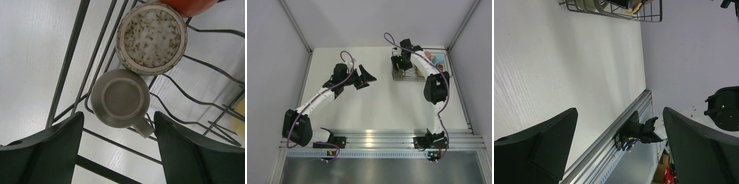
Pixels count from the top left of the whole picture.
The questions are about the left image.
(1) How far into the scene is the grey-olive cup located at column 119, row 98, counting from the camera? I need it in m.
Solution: Roughly 0.148m
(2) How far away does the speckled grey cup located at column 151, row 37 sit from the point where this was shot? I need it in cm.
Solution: Roughly 14.1cm
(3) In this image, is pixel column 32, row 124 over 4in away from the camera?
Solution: Yes
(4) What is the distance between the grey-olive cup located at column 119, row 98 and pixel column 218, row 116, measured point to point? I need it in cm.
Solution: Roughly 17.9cm
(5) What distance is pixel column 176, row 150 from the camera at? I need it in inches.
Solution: Roughly 3.6in
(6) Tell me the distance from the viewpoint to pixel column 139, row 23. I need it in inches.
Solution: Roughly 5.4in
